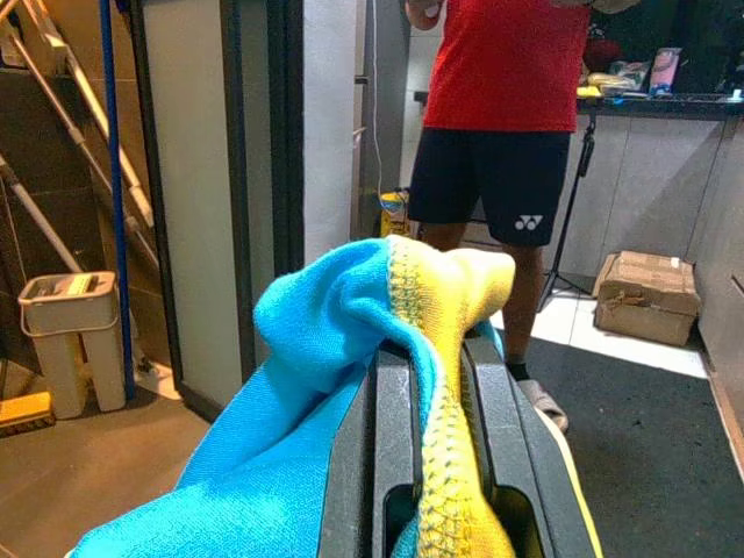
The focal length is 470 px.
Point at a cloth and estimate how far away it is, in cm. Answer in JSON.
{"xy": [247, 499], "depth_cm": 9.6}
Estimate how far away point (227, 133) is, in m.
0.846
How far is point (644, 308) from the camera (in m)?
1.536
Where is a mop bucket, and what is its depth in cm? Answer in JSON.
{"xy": [71, 308], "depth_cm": 107.0}
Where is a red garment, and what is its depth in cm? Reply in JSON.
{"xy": [507, 66], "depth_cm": 96.7}
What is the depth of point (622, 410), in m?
1.203
